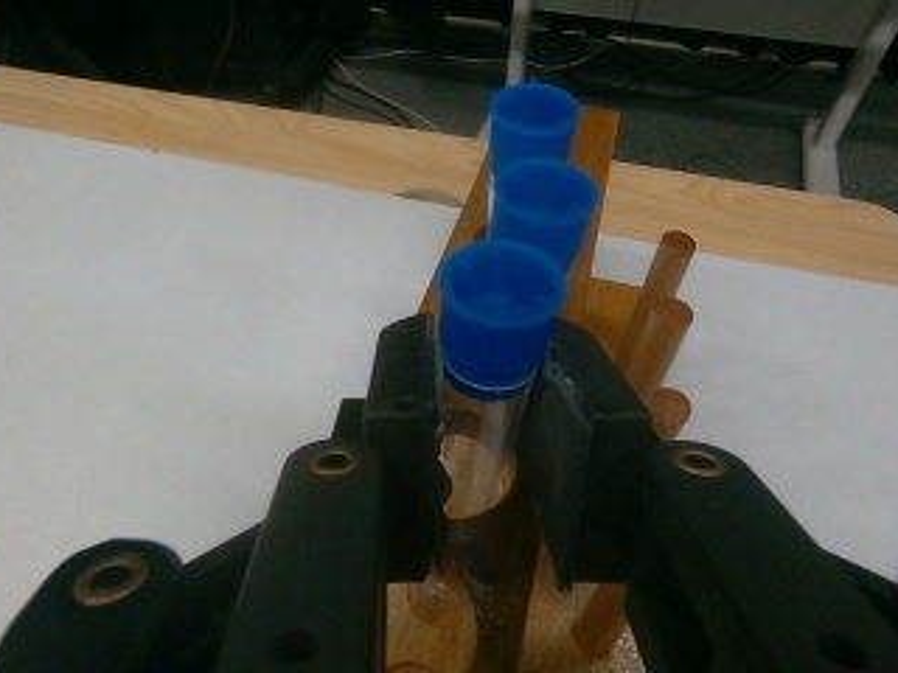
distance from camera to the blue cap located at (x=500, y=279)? ~75 millimetres.
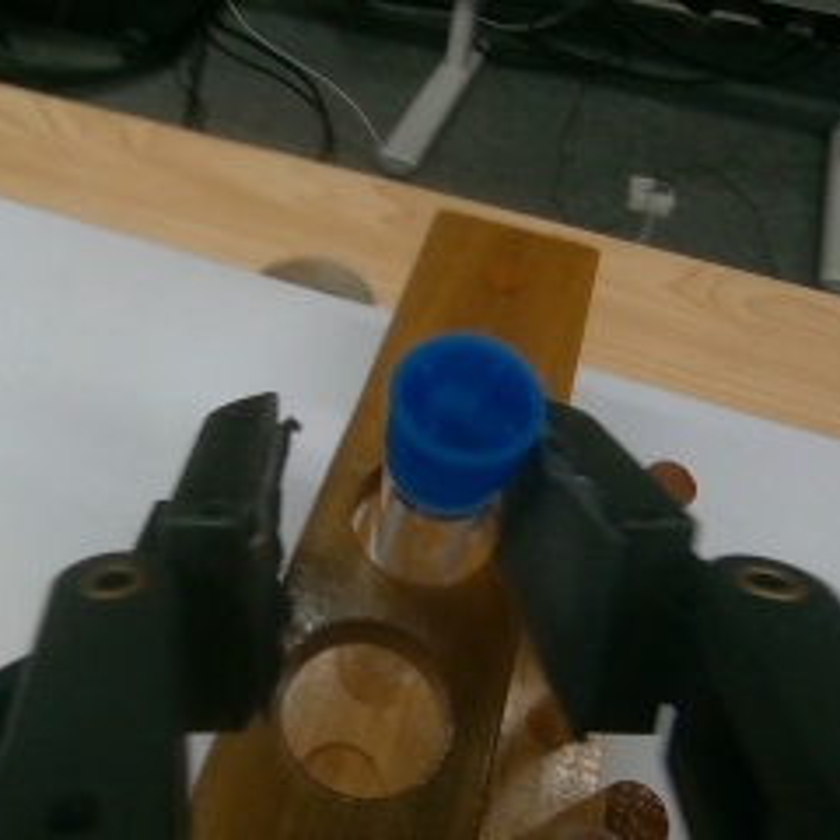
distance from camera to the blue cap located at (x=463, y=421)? ~73 millimetres.
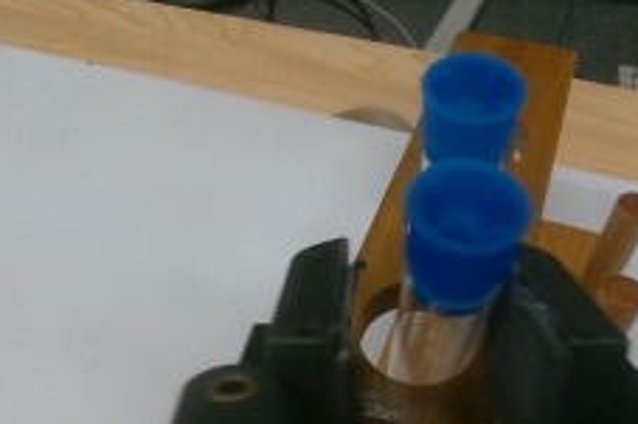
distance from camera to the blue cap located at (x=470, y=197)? ~69 millimetres.
